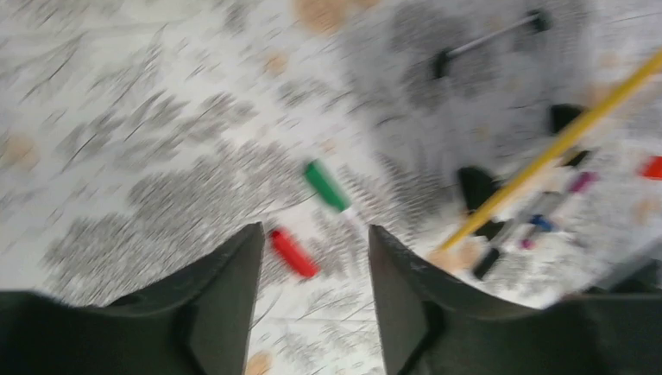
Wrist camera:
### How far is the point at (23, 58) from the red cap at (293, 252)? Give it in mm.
179 mm.

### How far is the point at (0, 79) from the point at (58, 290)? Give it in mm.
107 mm.

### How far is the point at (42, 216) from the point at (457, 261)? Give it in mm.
315 mm.

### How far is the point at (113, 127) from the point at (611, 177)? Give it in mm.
557 mm.

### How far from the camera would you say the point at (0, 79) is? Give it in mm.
166 mm.

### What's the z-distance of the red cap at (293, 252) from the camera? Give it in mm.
249 mm.

